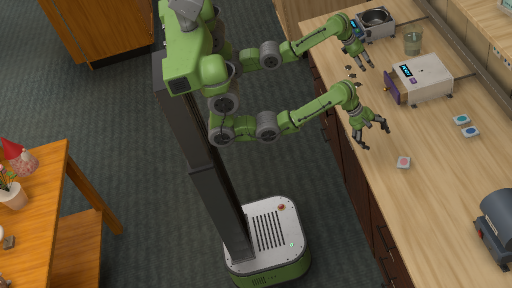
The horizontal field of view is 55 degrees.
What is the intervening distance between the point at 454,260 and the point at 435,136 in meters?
0.567

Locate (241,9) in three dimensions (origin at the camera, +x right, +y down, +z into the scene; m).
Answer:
(-0.141, -1.304, 4.760)

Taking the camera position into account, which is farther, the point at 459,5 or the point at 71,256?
the point at 71,256

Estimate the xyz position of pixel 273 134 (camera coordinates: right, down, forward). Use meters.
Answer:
(0.064, -0.035, 1.804)

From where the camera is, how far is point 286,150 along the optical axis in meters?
3.378

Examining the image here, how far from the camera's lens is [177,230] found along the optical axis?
3.123 meters

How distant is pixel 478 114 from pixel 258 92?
2051 millimetres

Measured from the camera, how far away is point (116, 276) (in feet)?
9.810

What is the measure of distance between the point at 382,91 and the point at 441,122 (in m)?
0.321

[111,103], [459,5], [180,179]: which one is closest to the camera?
[459,5]

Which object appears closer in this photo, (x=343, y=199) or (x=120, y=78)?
(x=343, y=199)

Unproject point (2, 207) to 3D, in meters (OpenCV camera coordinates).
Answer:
(-1.253, 0.314, 2.425)

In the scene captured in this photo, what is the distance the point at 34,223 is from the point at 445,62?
2070 millimetres

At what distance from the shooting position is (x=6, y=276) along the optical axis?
2.126 metres

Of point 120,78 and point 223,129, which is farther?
point 120,78

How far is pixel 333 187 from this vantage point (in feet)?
10.095

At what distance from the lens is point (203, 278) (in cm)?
284.5

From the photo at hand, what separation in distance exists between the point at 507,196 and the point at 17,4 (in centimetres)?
610.0

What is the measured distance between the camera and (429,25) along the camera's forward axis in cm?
251.2

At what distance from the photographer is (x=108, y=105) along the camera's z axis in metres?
4.189

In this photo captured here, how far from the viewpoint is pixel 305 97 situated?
3.700 metres

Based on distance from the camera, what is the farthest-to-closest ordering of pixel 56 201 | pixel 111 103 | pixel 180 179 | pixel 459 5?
pixel 111 103 → pixel 180 179 → pixel 56 201 → pixel 459 5

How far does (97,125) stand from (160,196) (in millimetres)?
1074
